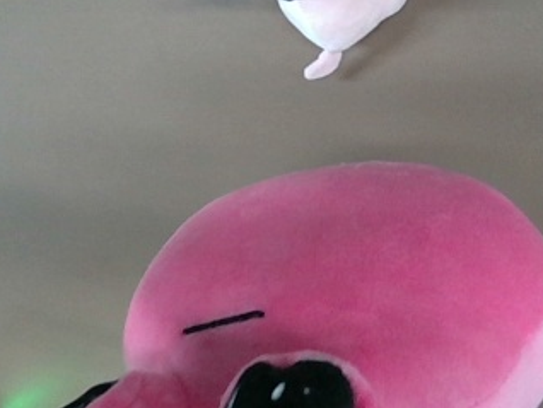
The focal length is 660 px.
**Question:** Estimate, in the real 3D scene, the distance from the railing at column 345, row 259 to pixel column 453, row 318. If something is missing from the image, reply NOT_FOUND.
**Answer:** NOT_FOUND

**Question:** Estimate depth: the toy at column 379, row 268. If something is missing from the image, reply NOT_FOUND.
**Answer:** approx. 21.4 centimetres

